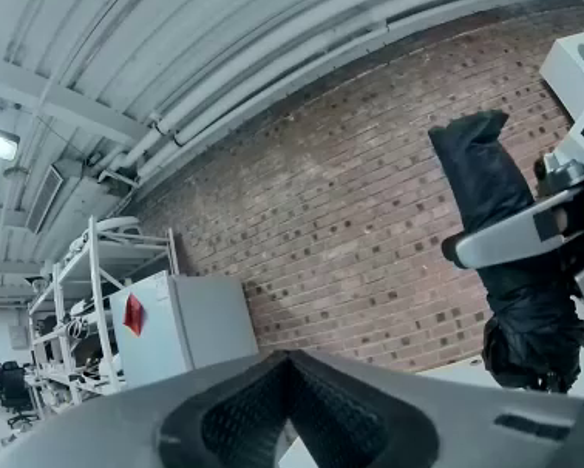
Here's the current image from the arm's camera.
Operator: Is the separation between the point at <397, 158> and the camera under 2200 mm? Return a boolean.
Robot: true
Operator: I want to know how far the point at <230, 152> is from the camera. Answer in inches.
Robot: About 63.3 in.
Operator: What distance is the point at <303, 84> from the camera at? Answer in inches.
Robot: Depth: 56.4 in.
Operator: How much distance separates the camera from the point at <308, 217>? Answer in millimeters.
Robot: Approximately 1314 mm.
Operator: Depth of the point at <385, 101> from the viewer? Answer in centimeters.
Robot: Approximately 120.8 cm.
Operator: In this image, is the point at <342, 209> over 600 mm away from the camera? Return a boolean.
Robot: true
